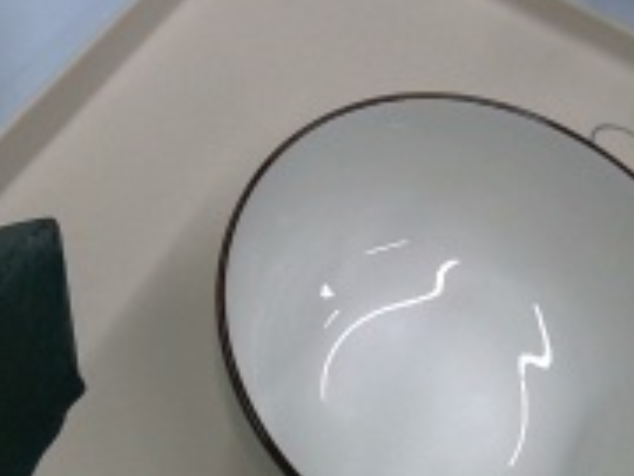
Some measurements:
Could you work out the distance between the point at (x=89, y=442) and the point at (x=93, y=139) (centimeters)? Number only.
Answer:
9.5
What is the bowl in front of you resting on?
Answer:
A beige surface
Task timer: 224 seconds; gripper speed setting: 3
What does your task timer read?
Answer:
The task timer reads 224 seconds.
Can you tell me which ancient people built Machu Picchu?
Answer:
The Inca
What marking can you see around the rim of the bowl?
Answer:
A thin dark brown line runs around the rim.
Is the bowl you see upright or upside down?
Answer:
Upright
